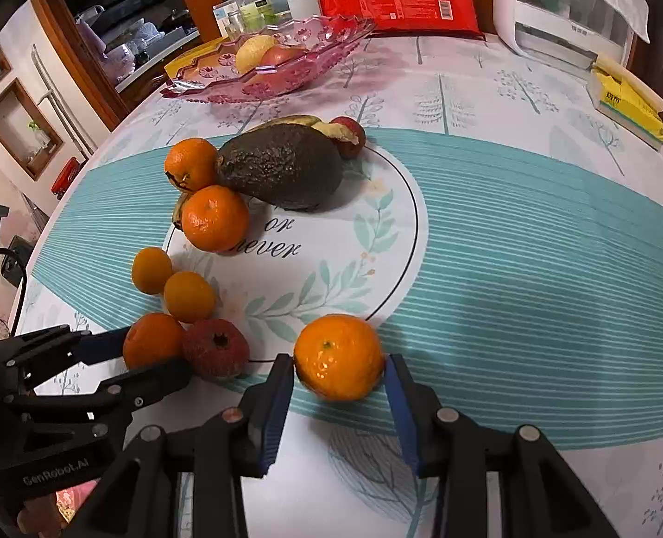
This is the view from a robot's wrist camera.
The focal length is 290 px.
1. What distance is the spot at (577,339) from the camera at in millimetres?
Maybe 115 mm.
2. I need to know which of the mandarin at (338,356) and the spot at (328,269) is farther from the camera.
That's the spot at (328,269).
3. ok so the spot at (363,510) and the spot at (350,44), which one is further away from the camera in this shot
My answer is the spot at (350,44).
4. How far is the spot at (405,56) from me, looking through this camera in millimetres?
314 mm, roughly.
5. Estimate the distance from the camera to the spot at (492,300). In millimetres, please.
The depth is 139 mm.
6. please estimate depth for the spot at (498,217)
In millimetres, please.
I'd estimate 164 mm.
